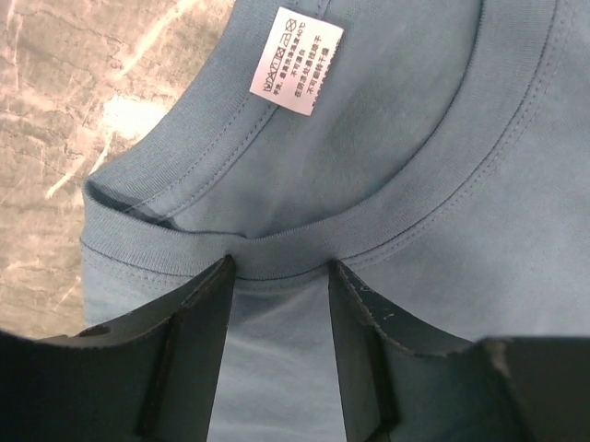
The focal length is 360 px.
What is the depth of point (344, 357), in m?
0.103
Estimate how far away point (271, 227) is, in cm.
14.4
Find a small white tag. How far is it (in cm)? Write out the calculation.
Pixel: (301, 43)
Edges: (279, 105), (311, 17)
Span in the image = √((311 − 279)² + (105 − 17)²) = 94 px
Actual span ≈ 2.8 cm
Depth = focal length × actual span / span in the image = 360 × 2.8 / 94 = 10.7 cm
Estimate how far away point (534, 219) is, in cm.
14.4
